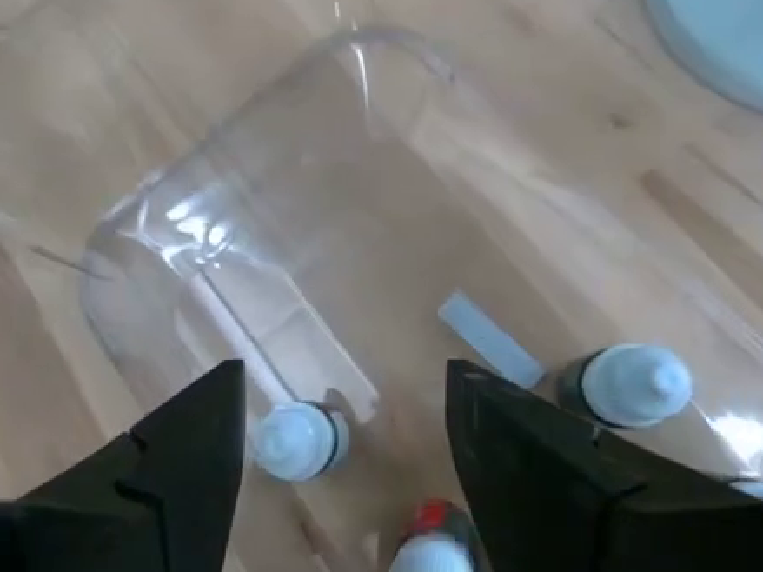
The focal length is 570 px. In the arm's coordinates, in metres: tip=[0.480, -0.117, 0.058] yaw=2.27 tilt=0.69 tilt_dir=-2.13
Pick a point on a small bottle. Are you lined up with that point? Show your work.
Small bottle: pixel (298, 440)
Spot straight below the gripper: (386, 406)
Offset right in the image ≈ -0.014 m
Offset up in the image ≈ -0.010 m
Image right, in the arm's axes = (cos(yaw), sin(yaw)) = (cos(2.27), sin(2.27)) = (-0.644, 0.765)
Image up, in the arm's axes = (-sin(yaw), cos(yaw)) = (-0.765, -0.644)
Move = offset right * image right + offset up * image up = -0.014 * (-0.644, 0.765) + (-0.010) * (-0.765, -0.644) = (0.017, -0.004) m
Goal = tip + move = (0.480, -0.117) + (0.017, -0.004) = (0.497, -0.121) m
Length of the move = sqrt(0.017^2 + (-0.004)^2) = 0.017 m
Lined up (within 0.02 m)? 0.017 < 0.02, so yes
